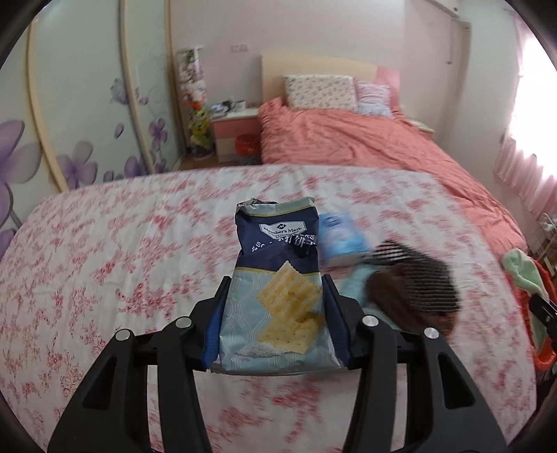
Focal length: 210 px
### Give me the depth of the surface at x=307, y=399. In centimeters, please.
13.6 cm

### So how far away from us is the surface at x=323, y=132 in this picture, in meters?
1.287 m

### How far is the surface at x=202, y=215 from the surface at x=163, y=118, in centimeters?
181.6 cm

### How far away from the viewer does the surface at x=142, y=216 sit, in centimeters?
30.3 cm

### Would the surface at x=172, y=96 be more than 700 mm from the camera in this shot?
yep

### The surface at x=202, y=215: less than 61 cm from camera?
yep

